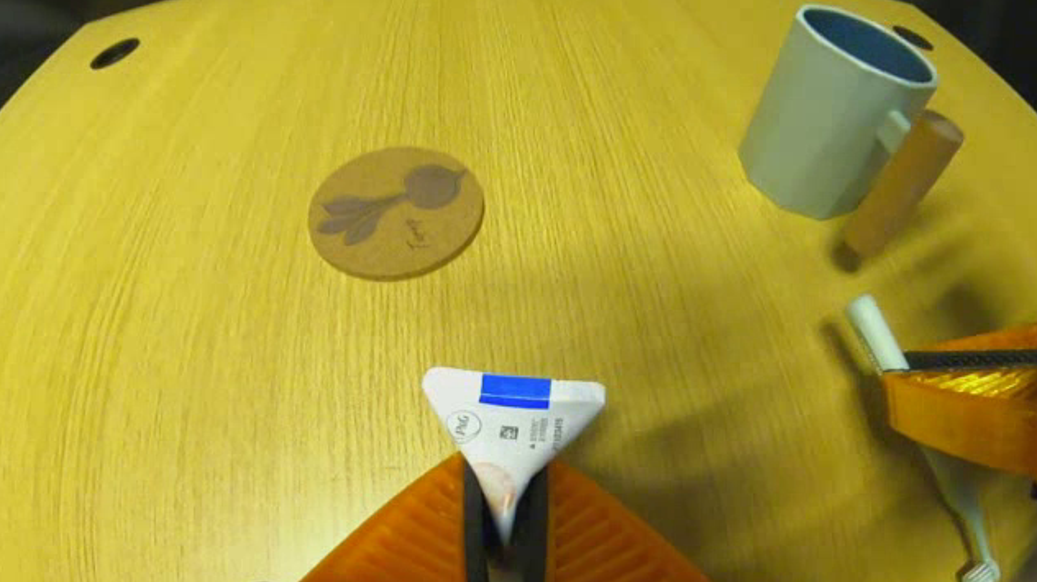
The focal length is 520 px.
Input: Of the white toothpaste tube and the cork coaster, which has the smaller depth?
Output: The white toothpaste tube
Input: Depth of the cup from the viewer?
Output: 0.173 meters
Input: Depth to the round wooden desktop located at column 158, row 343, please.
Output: 0.174 meters
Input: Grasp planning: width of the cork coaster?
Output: 0.075 meters
